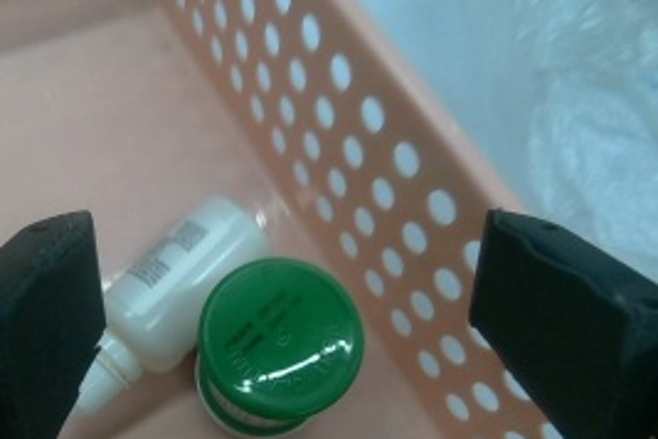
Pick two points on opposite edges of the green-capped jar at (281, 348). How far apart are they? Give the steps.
True size ≈ 3.9 cm
Endpoints: (198, 342), (363, 354)
Size in pixels = √((363 − 198)² + (354 − 342)²) = 165 px
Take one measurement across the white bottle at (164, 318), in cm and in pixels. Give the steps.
True size ≈ 3.1 cm
Endpoints: (120, 274), (193, 347)
Size in pixels = √((193 − 120)² + (347 − 274)²) = 103 px
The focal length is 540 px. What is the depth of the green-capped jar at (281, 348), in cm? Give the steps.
Distance = focal length × true size ÷ size in pixels = 540 × 3.9 ÷ 165 = 12.8 cm
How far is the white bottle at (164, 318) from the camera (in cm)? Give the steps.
Distance = focal length × true size ÷ size in pixels = 540 × 3.1 ÷ 103 = 16.3 cm
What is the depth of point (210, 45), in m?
0.200
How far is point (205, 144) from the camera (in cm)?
20.7
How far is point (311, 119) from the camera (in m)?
0.163
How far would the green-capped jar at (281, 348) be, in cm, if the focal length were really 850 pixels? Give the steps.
Distance = focal length × true size ÷ size in pixels = 850 × 3.9 ÷ 165 = 20.1 cm
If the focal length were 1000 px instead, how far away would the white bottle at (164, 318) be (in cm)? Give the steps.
Distance = focal length × true size ÷ size in pixels = 1000 × 3.1 ÷ 103 = 30.1 cm
